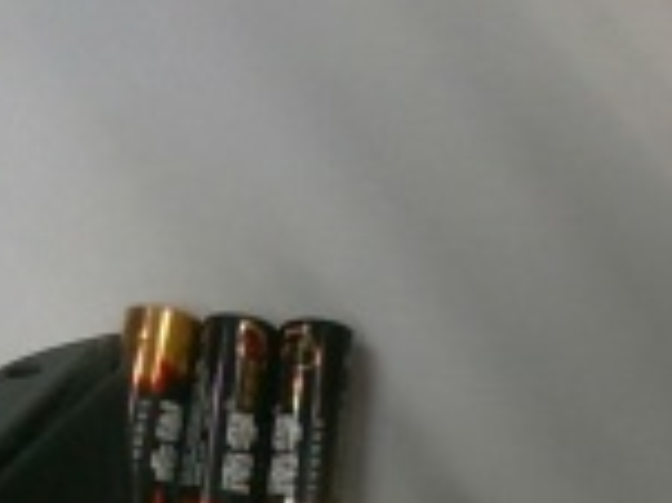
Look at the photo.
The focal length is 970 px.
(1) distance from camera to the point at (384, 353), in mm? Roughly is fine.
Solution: ~186 millimeters.
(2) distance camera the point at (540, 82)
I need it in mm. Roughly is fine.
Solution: ~207 millimeters.
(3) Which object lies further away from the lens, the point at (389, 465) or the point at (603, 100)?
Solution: The point at (603, 100).
